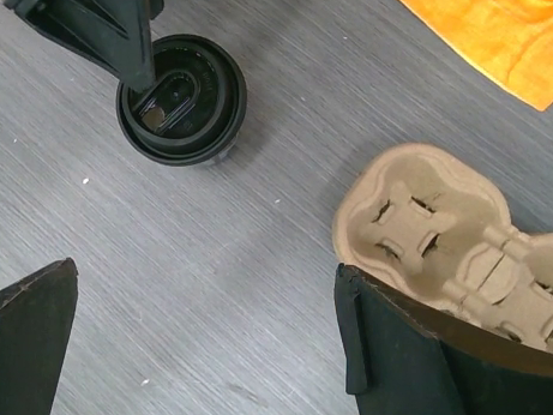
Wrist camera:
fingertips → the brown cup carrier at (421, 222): 27 cm
